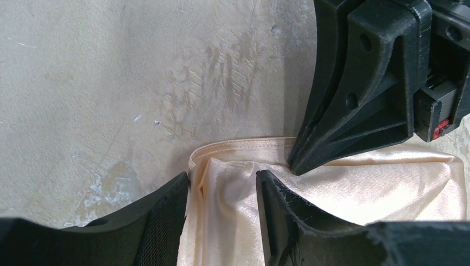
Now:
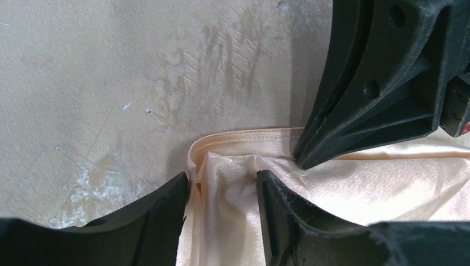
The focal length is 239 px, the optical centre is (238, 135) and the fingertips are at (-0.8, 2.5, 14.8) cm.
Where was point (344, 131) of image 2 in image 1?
[332, 138]
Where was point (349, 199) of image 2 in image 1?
[340, 200]
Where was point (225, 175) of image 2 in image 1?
[226, 179]
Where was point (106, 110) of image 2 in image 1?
[118, 122]
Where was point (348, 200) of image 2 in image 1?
[339, 202]
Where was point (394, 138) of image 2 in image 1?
[377, 144]
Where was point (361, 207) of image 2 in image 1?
[352, 208]
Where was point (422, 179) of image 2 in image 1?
[406, 181]
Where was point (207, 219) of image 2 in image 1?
[209, 221]
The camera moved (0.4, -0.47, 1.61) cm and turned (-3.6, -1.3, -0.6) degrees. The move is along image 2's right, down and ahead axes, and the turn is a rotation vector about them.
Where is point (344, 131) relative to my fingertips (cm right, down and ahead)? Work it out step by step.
Match in image 1: (332, 138)
Lens distortion: small
Without the rotation = (332, 138) rotated by (3.6, 1.3, 0.6) degrees = (338, 124)
Shift in y = 124 − 131 = -7 px, too small to triangulate
Depth ≈ 13.5 cm
Right of the camera = (x − centre x) × depth ÷ focal length = (344 − 238) × 13.5 ÷ 239 = 6.0 cm
Down from the camera = (y − centre y) × depth ÷ focal length = (131 − 135) × 13.5 ÷ 239 = -0.2 cm
Offset = (right, down, depth) − fingertips = (6.0, -0.2, 13.5) − (-0.8, 2.5, 14.8) = (6.8, -2.7, -1.3) cm
Is that point where the fingertips would close? no
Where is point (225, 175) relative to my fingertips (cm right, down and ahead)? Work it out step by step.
Match in image 1: (226, 179)
Lens distortion: small, but the point shifts too little to triangulate reliably
Depth ≈ 15.8 cm
Right of the camera = (x − centre x) × depth ÷ focal length = (225 − 238) × 15.8 ÷ 239 = -0.9 cm
Down from the camera = (y − centre y) × depth ÷ focal length = (175 − 135) × 15.8 ÷ 239 = 2.6 cm
Offset = (right, down, depth) − fingertips = (-0.9, 2.6, 15.8) − (-0.8, 2.5, 14.8) = (-0.1, 0.1, 1.0) cm
Is that point where the fingertips would close? maybe
